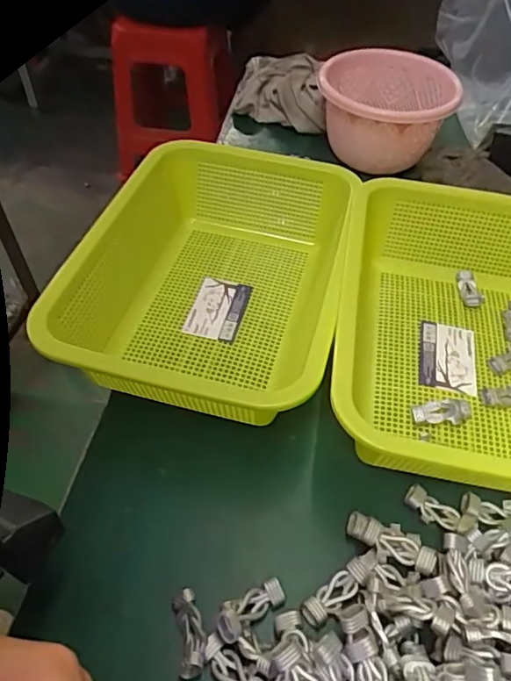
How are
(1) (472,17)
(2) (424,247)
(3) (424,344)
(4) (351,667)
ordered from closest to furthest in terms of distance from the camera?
(4) (351,667) → (3) (424,344) → (2) (424,247) → (1) (472,17)

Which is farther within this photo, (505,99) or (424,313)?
(505,99)

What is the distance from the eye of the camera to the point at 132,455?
1.177ft

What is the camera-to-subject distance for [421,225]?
472 mm

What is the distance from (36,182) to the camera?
5.314 ft

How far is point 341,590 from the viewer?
31.2cm

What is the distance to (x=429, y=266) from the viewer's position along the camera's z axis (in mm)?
489

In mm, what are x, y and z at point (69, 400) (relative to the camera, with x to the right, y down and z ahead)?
(-413, 134, 1188)

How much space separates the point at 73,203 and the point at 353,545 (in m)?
1.44

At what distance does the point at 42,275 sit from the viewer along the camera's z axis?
4.679 ft

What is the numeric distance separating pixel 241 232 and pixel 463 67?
0.44 metres

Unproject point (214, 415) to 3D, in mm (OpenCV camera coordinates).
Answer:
(-29, 53, 380)

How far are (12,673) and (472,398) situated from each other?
0.33 meters

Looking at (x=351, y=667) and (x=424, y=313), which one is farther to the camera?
(x=424, y=313)

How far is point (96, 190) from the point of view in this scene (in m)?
1.64

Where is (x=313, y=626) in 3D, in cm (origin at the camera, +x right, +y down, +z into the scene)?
(3.2, 16.1, 30.0)

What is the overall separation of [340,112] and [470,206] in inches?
6.73

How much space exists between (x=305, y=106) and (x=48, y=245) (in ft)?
3.33

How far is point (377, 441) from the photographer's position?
293 millimetres

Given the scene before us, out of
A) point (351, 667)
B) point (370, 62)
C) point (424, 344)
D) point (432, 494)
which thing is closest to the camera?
point (351, 667)

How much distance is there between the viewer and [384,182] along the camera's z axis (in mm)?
448

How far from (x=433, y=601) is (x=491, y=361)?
0.20m
